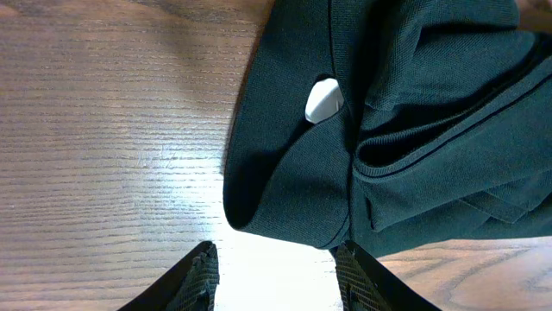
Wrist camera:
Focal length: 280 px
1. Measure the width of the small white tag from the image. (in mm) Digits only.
24
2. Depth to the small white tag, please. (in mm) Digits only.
166
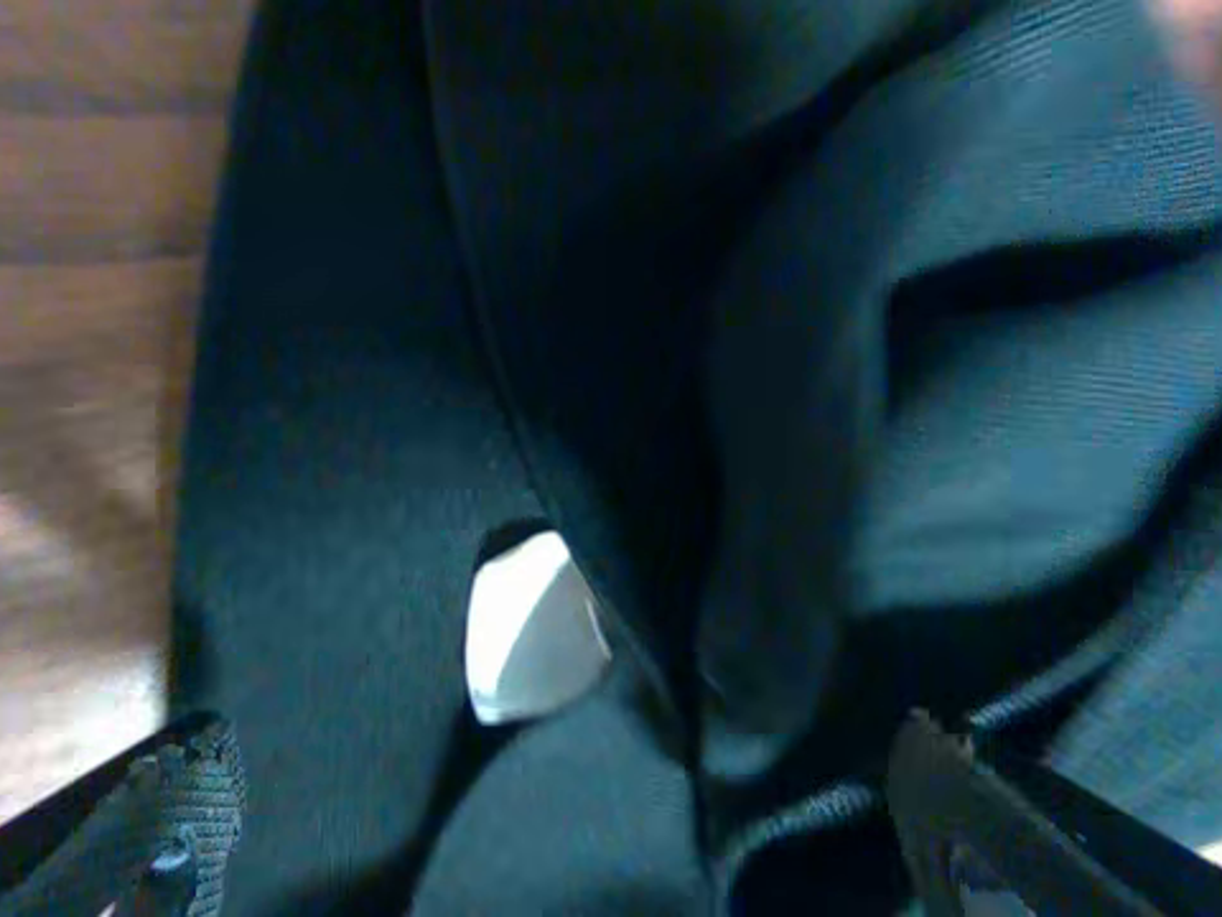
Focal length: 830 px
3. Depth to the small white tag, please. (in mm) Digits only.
117
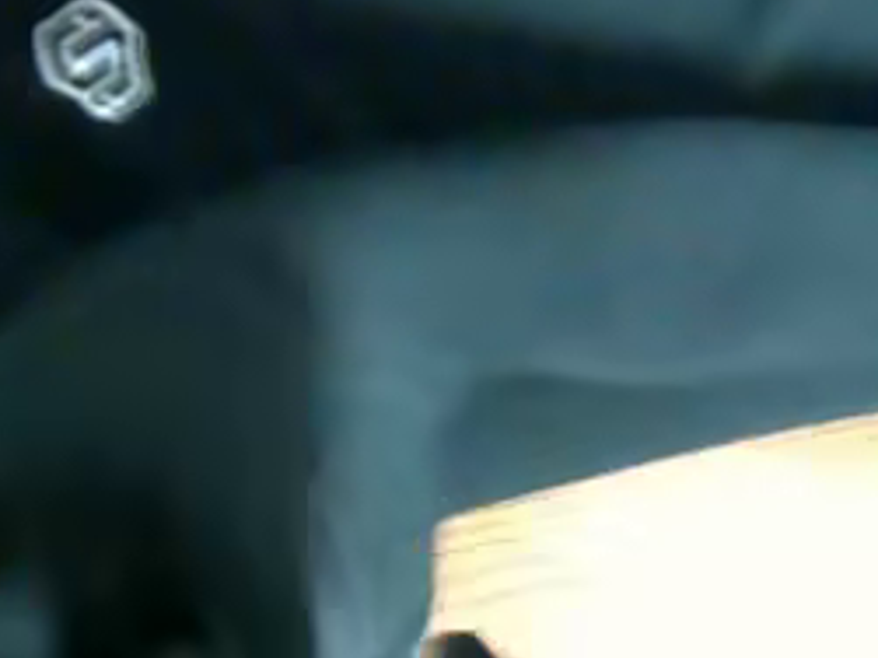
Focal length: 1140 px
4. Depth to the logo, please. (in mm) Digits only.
218
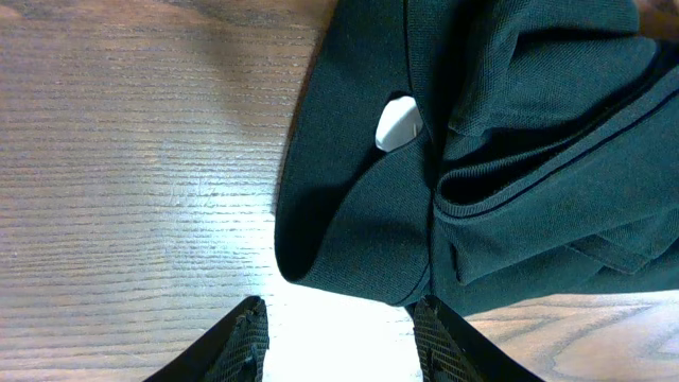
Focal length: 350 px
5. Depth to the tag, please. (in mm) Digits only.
166
